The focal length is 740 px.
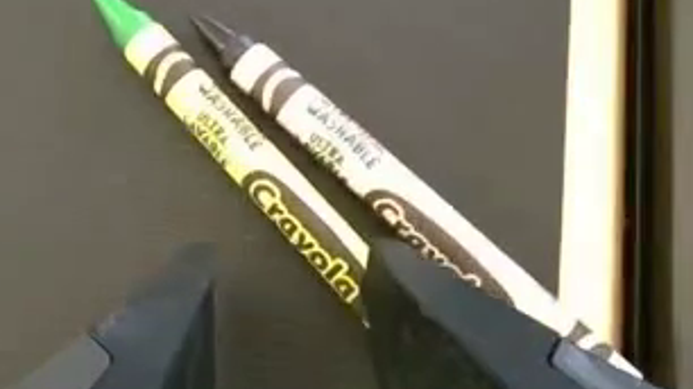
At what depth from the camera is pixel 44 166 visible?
12.6 cm

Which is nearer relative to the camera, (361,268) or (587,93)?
(361,268)

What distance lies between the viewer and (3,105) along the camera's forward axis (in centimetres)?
12.8

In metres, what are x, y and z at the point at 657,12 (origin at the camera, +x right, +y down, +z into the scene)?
(0.055, -0.033, 0.142)

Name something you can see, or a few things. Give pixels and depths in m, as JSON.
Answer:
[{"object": "white wrapper", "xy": [347, 154], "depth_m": 0.121}, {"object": "yellow wrapper", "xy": [234, 143], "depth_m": 0.121}]

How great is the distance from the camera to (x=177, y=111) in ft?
0.41

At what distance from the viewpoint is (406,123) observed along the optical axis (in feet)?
0.44

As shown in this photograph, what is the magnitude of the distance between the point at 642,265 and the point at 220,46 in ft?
0.26

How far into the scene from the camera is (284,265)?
12.5cm

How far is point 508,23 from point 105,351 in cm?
10.1

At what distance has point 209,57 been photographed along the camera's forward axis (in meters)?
0.13

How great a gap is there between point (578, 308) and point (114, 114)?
8.4cm

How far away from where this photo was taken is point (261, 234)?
126 mm

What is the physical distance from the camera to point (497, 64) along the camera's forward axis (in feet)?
0.45

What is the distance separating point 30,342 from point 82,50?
0.05 metres

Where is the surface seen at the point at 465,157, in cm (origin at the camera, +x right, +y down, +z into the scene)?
(2.0, -0.7, 13.3)

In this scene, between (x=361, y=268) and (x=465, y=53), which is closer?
(x=361, y=268)
